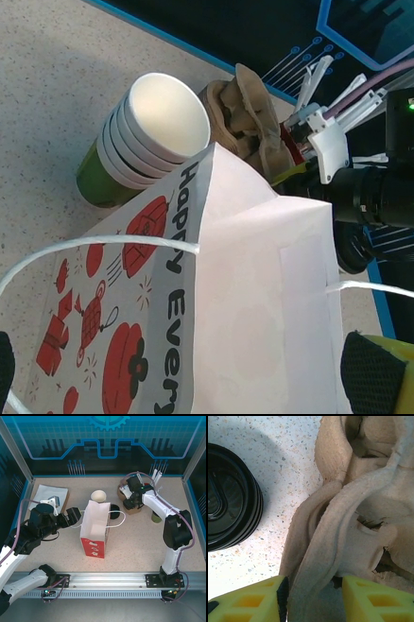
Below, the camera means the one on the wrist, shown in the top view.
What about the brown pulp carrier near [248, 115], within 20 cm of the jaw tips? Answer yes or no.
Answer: no
